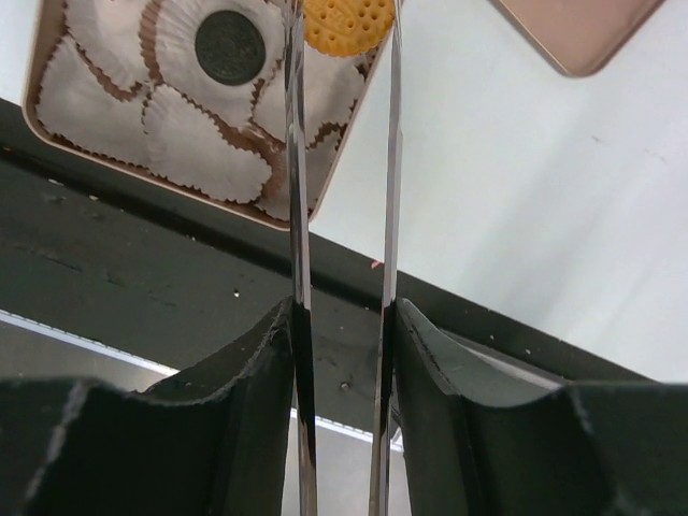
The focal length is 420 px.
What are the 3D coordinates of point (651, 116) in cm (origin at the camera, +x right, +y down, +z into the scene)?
(23.9, -11.4, 32.7)

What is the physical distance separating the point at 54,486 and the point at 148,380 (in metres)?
0.380

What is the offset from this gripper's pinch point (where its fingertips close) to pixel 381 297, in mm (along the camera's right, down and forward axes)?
(29, 15, 217)

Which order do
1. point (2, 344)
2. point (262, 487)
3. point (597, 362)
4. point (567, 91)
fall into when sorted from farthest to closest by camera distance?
point (597, 362) → point (2, 344) → point (567, 91) → point (262, 487)

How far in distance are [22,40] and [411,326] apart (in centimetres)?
33.1

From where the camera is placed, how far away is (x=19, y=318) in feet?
1.113

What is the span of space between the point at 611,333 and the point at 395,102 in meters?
0.296

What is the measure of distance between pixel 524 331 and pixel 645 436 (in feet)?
1.275

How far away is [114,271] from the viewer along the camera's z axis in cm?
33.3

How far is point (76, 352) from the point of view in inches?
13.86

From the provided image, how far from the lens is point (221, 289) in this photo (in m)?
0.347

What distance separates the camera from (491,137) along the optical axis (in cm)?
32.5

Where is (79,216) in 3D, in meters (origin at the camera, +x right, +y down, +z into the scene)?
(-0.206, -0.034, 0.318)

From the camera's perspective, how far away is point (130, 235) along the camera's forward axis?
327 millimetres

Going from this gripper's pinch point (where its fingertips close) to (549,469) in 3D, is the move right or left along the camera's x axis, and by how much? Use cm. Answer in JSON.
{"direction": "right", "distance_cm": 1.6}

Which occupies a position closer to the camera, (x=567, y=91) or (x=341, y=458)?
(x=567, y=91)

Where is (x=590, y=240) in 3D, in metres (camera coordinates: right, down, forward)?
(0.208, -0.018, 0.360)

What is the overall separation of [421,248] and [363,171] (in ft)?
0.267

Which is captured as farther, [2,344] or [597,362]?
[597,362]

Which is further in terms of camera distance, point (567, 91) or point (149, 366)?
point (149, 366)

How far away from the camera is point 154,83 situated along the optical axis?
27.3 cm

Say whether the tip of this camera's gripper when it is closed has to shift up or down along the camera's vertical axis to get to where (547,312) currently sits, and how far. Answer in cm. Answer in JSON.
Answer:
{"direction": "down", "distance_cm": 3.0}

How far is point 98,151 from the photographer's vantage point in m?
0.271

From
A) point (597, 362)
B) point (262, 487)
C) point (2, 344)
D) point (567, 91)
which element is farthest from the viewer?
point (597, 362)

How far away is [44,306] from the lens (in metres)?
0.337

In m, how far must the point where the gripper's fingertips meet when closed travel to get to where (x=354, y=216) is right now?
0.197

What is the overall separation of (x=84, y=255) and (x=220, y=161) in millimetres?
140
